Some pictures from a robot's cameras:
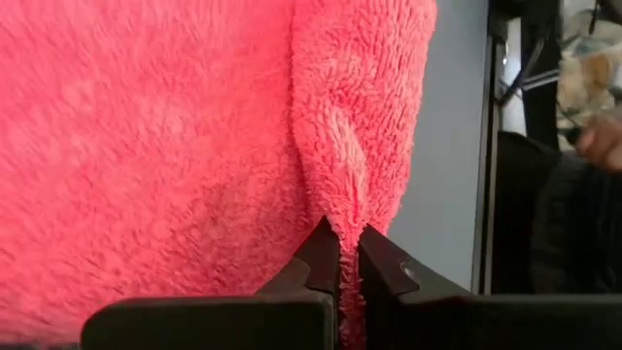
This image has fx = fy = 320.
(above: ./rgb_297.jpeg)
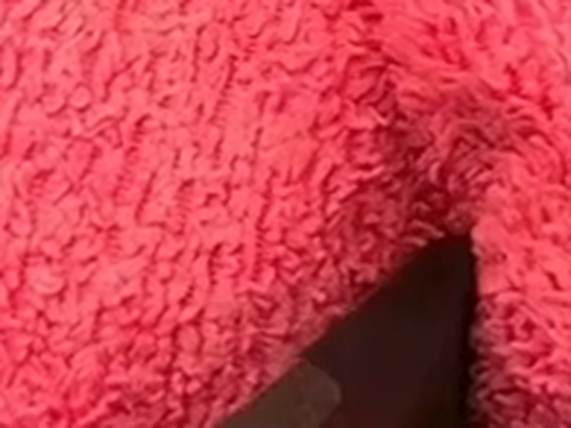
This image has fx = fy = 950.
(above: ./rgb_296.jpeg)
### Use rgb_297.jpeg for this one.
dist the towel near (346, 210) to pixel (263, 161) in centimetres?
About 3.9 cm.

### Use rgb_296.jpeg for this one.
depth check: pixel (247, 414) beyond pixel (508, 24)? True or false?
False.

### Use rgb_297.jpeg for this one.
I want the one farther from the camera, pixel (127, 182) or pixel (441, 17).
Pixel (441, 17).

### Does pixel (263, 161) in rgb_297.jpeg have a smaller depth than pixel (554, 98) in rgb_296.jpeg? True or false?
False.

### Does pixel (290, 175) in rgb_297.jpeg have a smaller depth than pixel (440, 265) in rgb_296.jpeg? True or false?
False.

